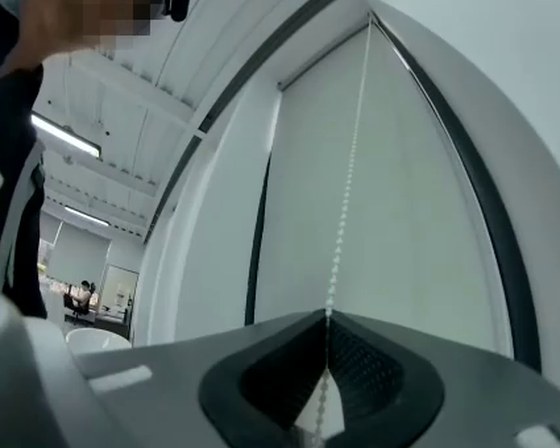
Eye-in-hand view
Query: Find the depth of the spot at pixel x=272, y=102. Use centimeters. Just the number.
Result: 110.9
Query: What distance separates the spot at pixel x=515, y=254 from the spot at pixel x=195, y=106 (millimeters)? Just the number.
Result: 2318
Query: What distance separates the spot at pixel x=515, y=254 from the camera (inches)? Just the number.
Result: 6.7
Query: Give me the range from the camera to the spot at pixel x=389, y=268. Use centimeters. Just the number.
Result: 36.2
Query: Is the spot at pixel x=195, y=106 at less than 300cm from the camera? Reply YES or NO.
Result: YES
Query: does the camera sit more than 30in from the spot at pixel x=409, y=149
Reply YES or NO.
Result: NO
